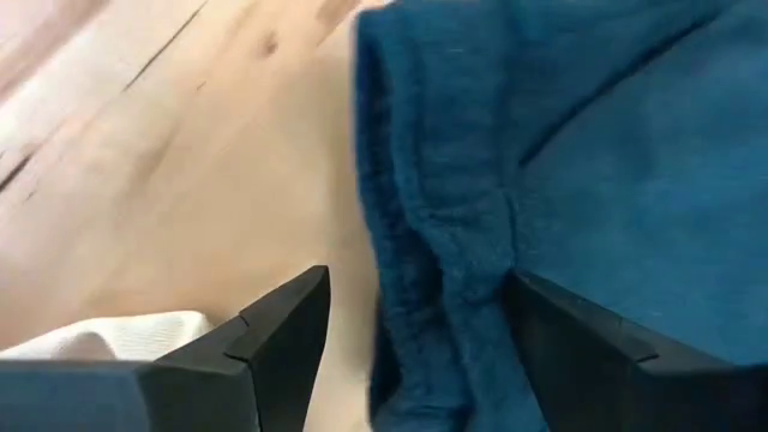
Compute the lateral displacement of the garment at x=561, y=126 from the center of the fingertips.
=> Right 5.0cm
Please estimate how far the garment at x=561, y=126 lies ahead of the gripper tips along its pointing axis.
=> 4.0cm
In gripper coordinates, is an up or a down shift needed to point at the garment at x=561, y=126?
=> Up
